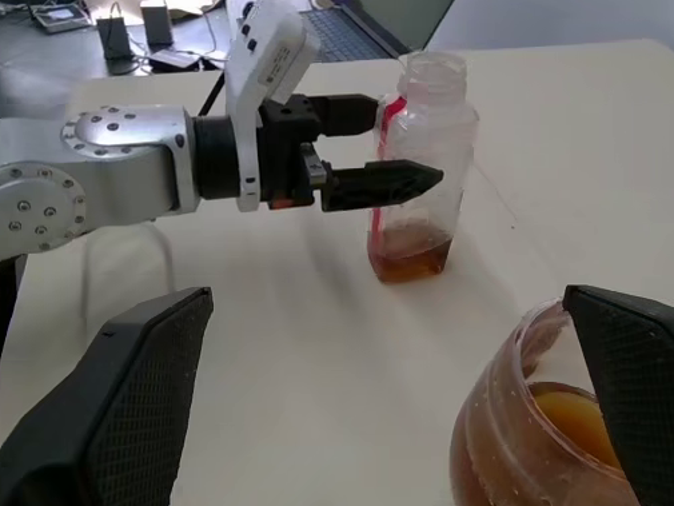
1. For the drink @ (411, 259) and the point at (192, 303), whose distance to the camera is larger?
A) the drink @ (411, 259)
B) the point at (192, 303)
A
2. please estimate depth for the point at (626, 449)
A) 3.0 centimeters
B) 8.3 centimeters
C) 5.0 centimeters
B
3. How far is the point at (359, 124) from me, looking through this camera?
A) 35.2 centimeters
B) 16.2 centimeters
A
